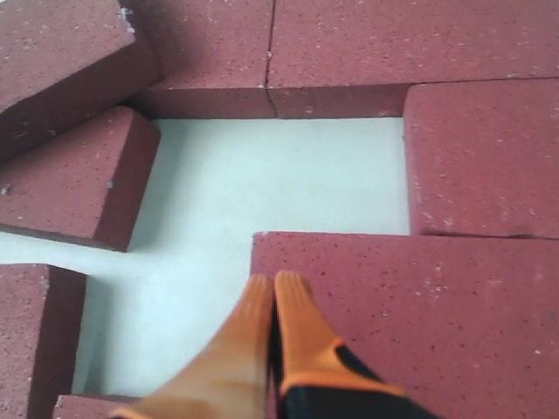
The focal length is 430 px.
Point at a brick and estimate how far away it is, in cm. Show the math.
Pixel: (451, 316)
Edge pixels: (403, 387), (408, 237)
Size in pixels = √((408 − 403)² + (387 − 237)²) = 150 px
True size ≈ 9.1 cm
Depth = focal length × true size / size in pixels = 430 × 9.1 / 150 = 26.1 cm
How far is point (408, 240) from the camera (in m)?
0.285
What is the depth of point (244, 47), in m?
0.371
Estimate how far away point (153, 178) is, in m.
0.400
